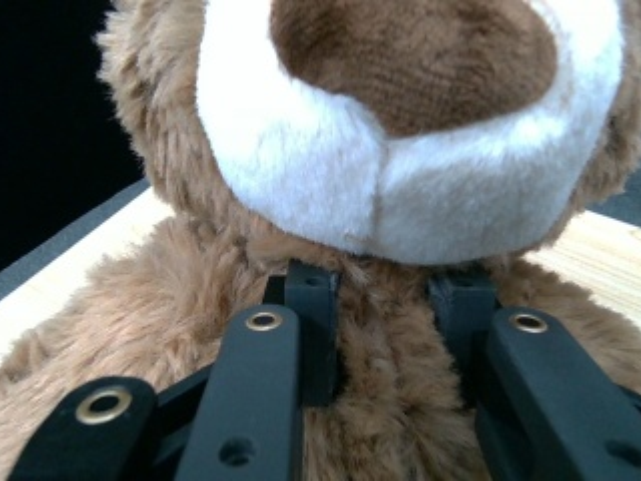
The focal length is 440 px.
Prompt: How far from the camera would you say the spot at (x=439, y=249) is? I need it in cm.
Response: 7.8 cm

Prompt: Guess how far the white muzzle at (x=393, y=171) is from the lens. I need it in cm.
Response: 6.9 cm

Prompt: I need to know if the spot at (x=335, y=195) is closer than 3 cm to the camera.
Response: No

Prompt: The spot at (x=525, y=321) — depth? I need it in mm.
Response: 74 mm

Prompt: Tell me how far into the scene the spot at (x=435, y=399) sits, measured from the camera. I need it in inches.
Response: 2.9 in

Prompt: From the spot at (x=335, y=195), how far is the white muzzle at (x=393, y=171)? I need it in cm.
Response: 1.1 cm

